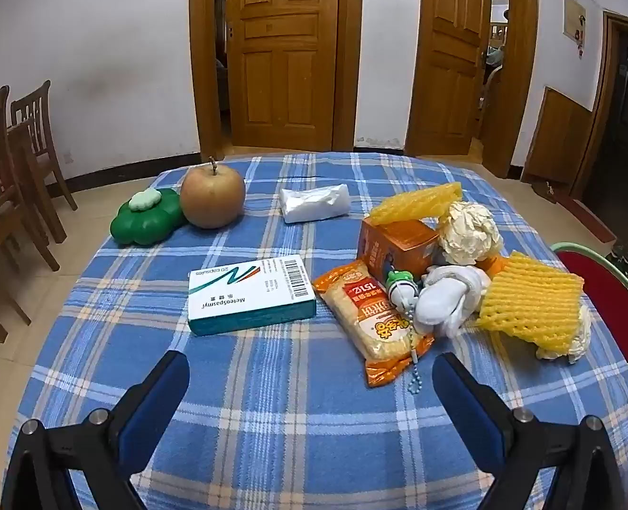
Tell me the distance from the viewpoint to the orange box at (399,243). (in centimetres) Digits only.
20.6
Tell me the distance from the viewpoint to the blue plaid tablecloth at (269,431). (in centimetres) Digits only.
13.9
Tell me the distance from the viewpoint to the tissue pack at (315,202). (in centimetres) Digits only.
29.4
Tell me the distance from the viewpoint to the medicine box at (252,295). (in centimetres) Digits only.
19.5
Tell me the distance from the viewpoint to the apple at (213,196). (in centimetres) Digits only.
25.9
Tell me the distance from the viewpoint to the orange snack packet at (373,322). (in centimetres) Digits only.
17.7
